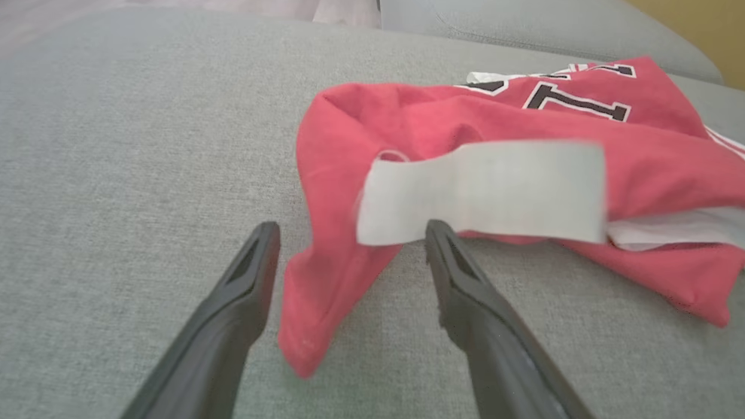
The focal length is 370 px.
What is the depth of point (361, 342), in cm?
14.4
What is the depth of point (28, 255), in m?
0.151
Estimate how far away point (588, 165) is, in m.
0.137
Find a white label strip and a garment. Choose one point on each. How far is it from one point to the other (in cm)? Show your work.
White label strip: pixel (503, 187), depth ≈ 13.1 cm
Garment: pixel (613, 104), depth ≈ 22.3 cm
Gap in the image plane ≈ 12.1 cm
Depth gap = 22.3 − 13.1 = 9.2 cm
Straight-line distance = √(gap in the image plane² + depth gap²) = √(12.1² + 9.2²) = 15.2 cm
